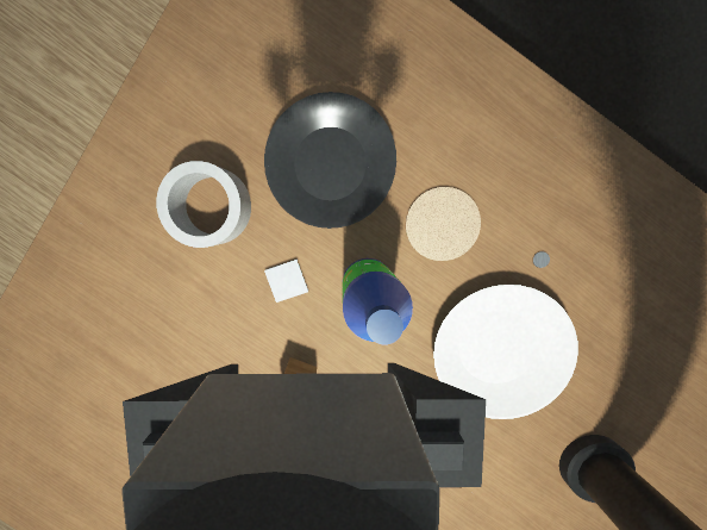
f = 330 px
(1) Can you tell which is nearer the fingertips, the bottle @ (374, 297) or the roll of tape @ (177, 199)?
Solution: The bottle.
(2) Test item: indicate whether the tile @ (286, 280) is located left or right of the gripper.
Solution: Left.
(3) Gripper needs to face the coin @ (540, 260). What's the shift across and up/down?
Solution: 28.5 cm to the right; 1.7 cm up.
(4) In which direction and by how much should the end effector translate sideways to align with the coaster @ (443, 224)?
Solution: 15.6 cm to the right.
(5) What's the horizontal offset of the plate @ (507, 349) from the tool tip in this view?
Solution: 24.9 cm to the right.
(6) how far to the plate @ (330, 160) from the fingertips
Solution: ~31.6 cm.
